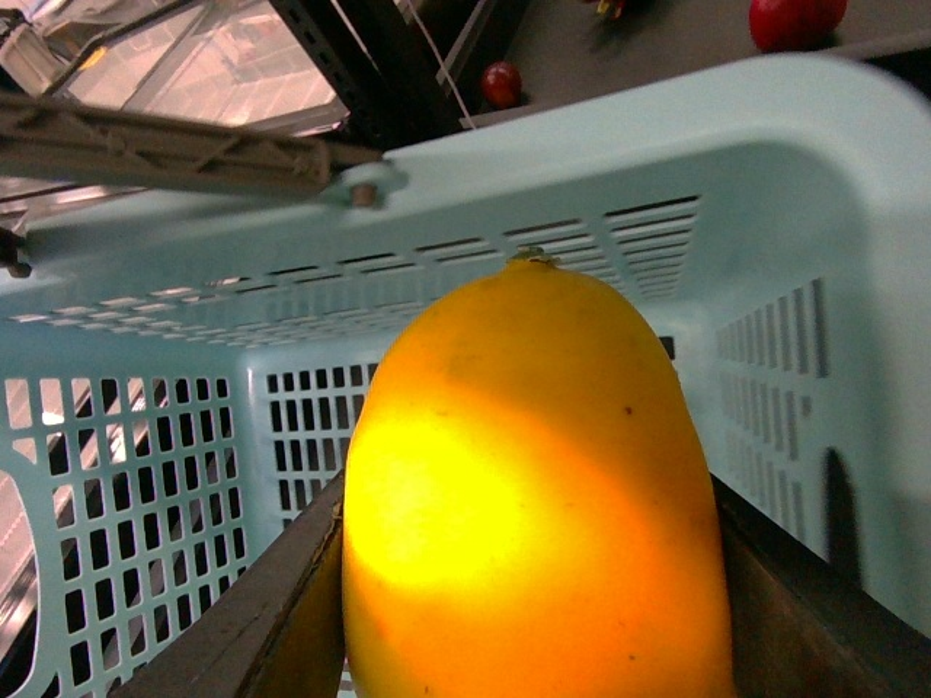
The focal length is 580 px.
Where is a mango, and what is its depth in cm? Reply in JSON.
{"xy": [533, 480], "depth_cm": 6.9}
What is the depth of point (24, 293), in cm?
21.1
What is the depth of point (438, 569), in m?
0.070
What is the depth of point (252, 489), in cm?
39.7
